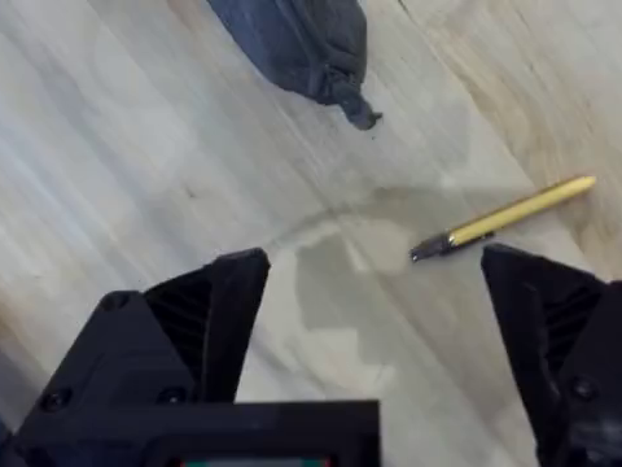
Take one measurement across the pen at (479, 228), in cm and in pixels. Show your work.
Real size ≈ 14.6 cm
Endpoints: (410, 258), (595, 179)
Apparent size = √((595 − 410)² + (258 − 179)²) = 201 px
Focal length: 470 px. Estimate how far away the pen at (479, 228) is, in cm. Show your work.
Distance = focal length × real size ÷ apparent size = 470 × 14.6 ÷ 201 = 34.1 cm
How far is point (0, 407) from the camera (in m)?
0.382
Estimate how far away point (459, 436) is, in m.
0.375
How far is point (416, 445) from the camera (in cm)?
37.6
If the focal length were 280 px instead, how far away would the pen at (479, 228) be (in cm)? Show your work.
Distance = focal length × real size ÷ apparent size = 280 × 14.6 ÷ 201 = 20.3 cm
